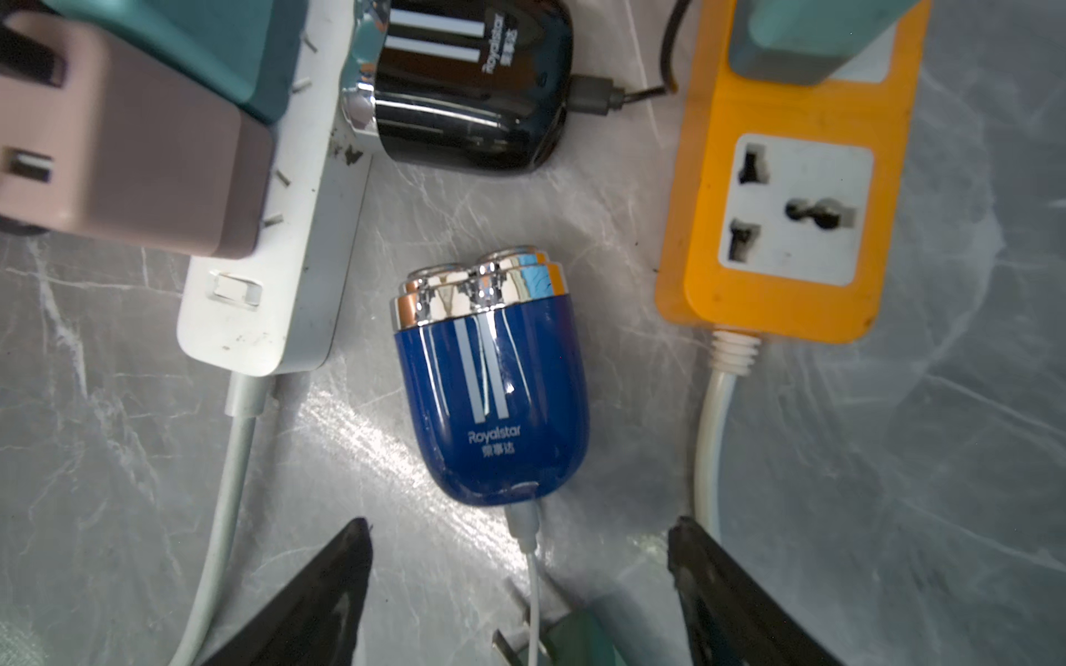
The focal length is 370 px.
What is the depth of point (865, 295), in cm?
9.6
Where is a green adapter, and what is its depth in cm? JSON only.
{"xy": [583, 639], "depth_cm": 12.7}
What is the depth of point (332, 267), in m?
0.14
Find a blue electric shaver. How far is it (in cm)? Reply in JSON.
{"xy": [491, 392], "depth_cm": 10.6}
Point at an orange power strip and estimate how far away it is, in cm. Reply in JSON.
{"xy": [767, 277], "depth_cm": 9.9}
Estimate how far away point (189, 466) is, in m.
0.15
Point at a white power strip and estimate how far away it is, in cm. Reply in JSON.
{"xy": [277, 300], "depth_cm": 12.1}
